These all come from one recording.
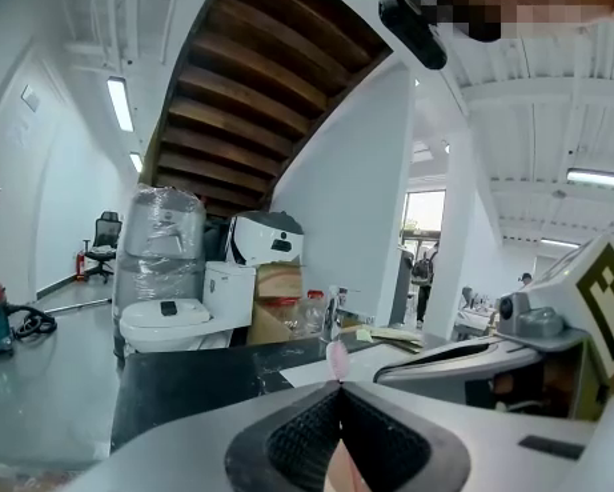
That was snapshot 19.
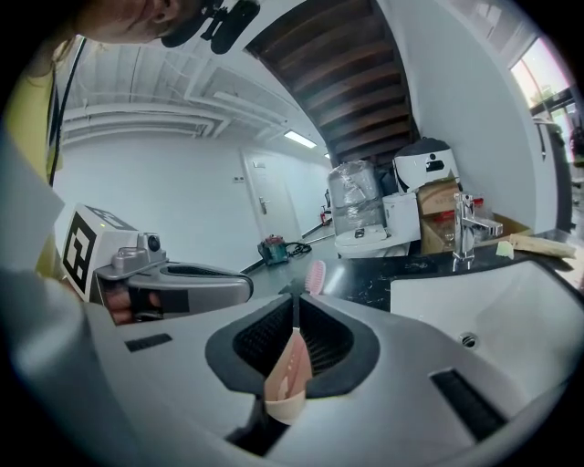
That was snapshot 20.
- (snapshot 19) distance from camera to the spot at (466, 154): 1.516 m
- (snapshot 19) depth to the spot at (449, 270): 1.485 m
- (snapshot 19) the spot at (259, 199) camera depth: 2.513 m
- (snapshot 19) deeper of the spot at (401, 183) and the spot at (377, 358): The spot at (401, 183)
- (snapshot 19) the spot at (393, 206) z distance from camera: 1.151 m
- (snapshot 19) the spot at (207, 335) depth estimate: 1.064 m
